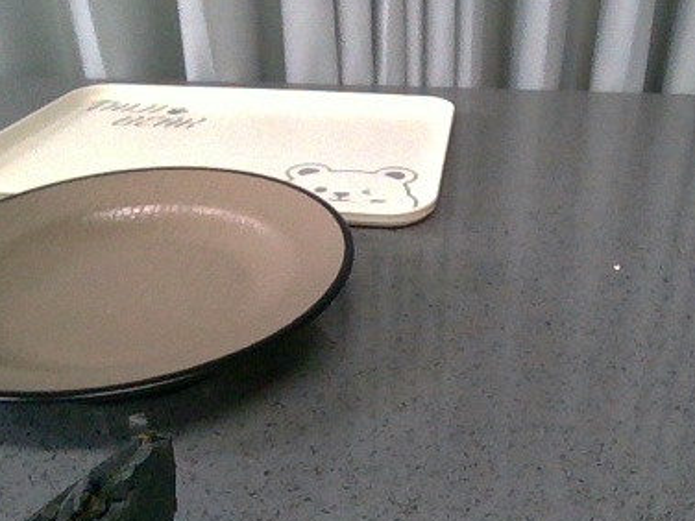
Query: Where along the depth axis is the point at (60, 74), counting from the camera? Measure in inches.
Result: about 35.3 in
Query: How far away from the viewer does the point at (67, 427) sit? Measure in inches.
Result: about 13.0 in
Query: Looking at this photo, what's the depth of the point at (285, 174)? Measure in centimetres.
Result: about 58.4 cm
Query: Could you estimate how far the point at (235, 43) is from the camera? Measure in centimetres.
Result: about 81.2 cm
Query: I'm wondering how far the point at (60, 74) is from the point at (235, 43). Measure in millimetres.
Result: about 233 mm
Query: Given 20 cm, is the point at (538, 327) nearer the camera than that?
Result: no
